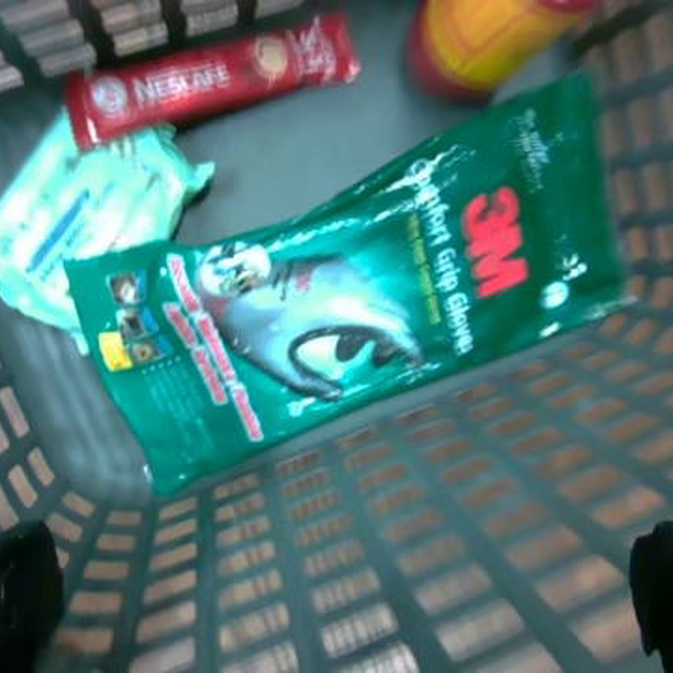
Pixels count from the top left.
Query: To reach the red packet, what x, y, z offset in m should be added to the fingertip position? Axes are the camera's: x right, y down, z forward.
Result: -0.070, -0.159, 0.202
